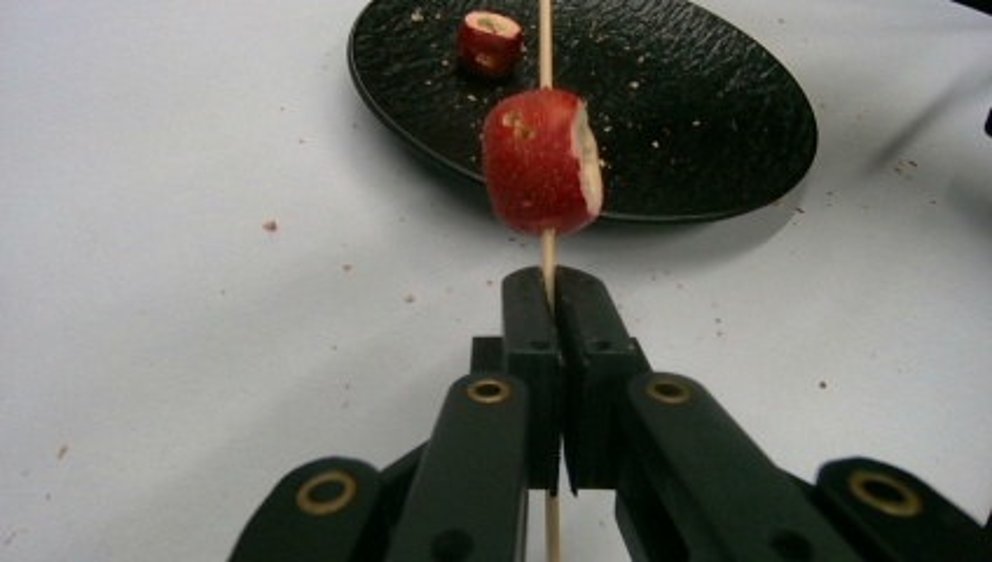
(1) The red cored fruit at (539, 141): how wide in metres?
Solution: Approx. 0.020 metres.
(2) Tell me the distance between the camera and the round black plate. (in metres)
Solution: Approx. 0.237 metres.
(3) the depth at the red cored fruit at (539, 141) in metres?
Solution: Approx. 0.084 metres.
